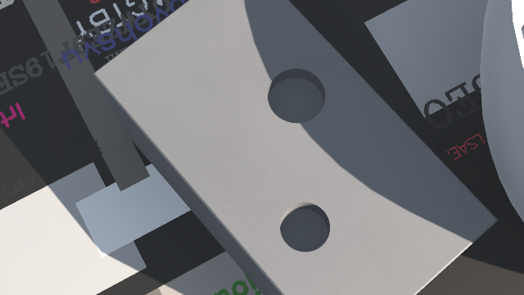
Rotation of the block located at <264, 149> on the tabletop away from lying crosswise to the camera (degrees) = 49
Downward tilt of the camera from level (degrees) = 74
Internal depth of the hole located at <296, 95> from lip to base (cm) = 0.7
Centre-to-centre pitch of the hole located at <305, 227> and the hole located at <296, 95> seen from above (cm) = 3.9
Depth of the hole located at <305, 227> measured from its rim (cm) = 0.9
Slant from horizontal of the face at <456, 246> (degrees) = 0
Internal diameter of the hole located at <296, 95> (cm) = 1.7
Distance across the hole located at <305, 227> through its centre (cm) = 1.4
